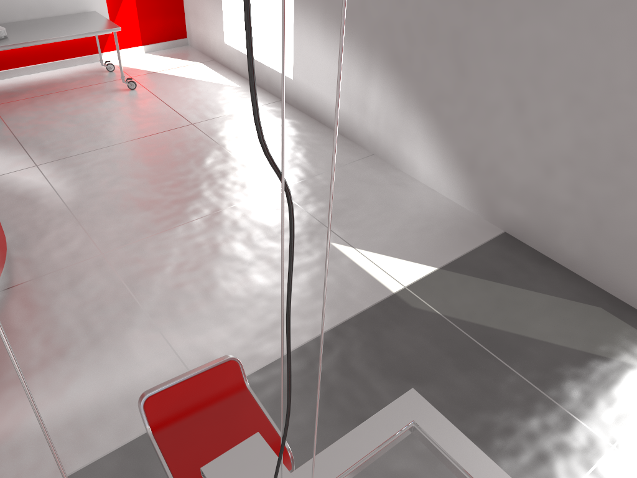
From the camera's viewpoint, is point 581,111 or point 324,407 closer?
point 324,407

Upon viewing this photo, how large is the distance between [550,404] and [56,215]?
3656mm

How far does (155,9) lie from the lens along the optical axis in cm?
696

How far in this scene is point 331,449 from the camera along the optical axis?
64.5 inches

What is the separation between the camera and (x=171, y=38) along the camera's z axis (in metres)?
7.29

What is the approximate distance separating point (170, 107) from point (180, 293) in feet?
9.66

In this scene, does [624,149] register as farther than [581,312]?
No

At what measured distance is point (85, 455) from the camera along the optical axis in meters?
2.66

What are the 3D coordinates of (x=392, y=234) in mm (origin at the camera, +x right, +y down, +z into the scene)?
(562, -36, 4208)

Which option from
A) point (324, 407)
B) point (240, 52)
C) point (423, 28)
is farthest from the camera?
point (240, 52)

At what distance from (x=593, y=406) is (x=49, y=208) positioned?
399cm

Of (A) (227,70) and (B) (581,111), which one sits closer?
(B) (581,111)

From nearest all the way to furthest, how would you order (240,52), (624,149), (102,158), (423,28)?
(624,149) → (423,28) → (102,158) → (240,52)

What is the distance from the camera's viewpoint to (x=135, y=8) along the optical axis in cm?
681

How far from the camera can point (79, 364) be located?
3097mm

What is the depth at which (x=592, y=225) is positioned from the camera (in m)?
3.69

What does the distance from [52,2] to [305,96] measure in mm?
2937

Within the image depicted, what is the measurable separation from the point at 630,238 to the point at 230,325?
8.49ft

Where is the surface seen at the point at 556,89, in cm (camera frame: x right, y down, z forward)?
(154, -96, 356)

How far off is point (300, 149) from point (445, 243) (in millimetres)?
1798

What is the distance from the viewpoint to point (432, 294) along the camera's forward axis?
145 inches

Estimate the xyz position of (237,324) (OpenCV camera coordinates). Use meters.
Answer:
(-0.50, 0.53, 3.39)

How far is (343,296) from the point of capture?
11.9 feet
